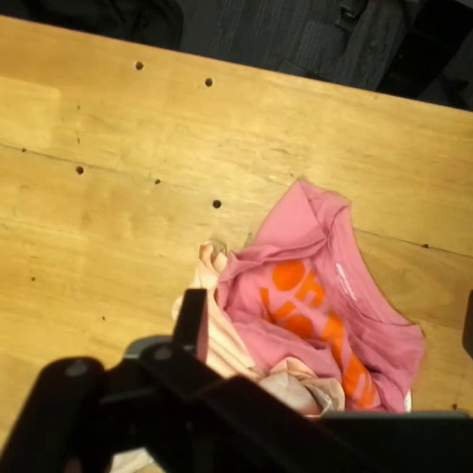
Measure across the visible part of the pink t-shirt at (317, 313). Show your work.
Real size ~ 14.7 cm
Endpoints: (249, 352), (374, 282)
Size in pixels = sqrt((374 - 249)**2 + (352 - 282)**2) = 143 px
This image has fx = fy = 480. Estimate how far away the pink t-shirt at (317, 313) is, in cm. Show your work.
Distance = focal length * real size / size in pixels = 480 * 14.7 / 143 = 49.3 cm
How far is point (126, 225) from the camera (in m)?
0.535
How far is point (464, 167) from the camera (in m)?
0.488
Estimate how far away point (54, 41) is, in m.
0.543
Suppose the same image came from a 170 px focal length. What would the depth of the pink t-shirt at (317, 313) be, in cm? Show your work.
Distance = focal length * real size / size in pixels = 170 * 14.7 / 143 = 17.5 cm
